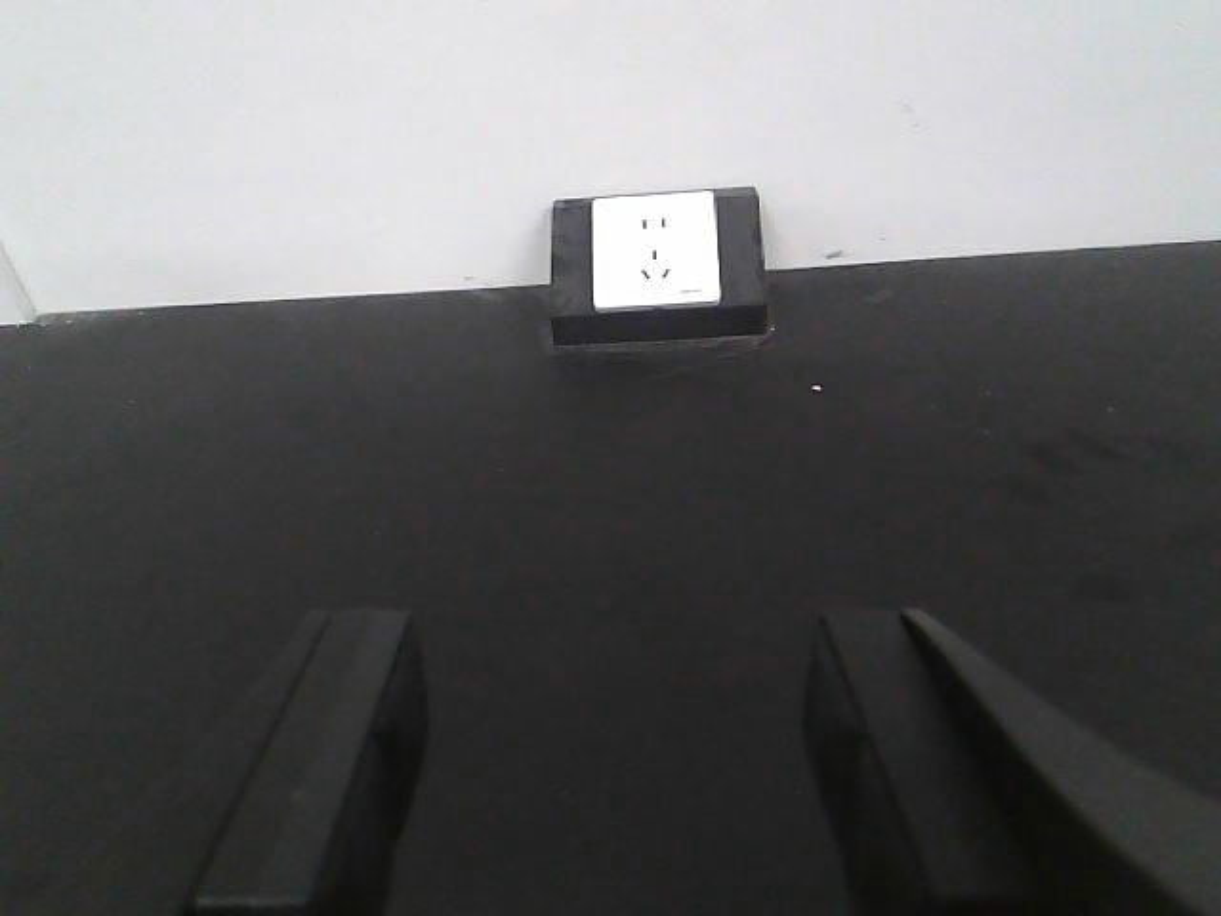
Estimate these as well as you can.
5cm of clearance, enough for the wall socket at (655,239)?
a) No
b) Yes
a
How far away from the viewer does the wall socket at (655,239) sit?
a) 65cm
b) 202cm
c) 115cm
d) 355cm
a
